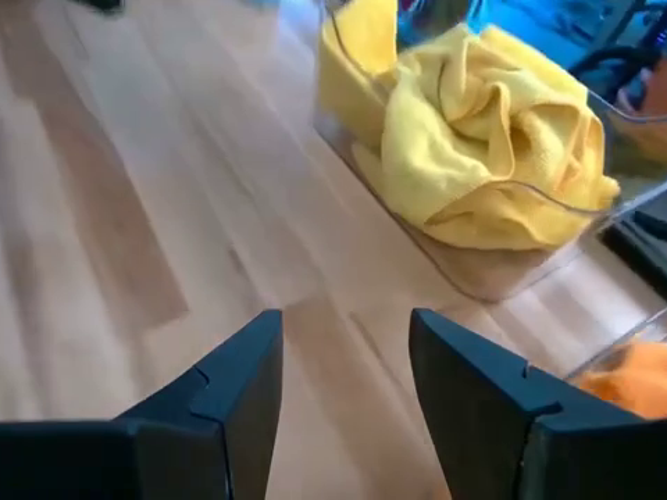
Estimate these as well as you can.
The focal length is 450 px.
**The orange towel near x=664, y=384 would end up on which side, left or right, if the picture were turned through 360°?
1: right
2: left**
1

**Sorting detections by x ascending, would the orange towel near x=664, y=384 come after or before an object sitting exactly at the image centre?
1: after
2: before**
1

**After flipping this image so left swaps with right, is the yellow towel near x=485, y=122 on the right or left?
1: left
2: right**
1

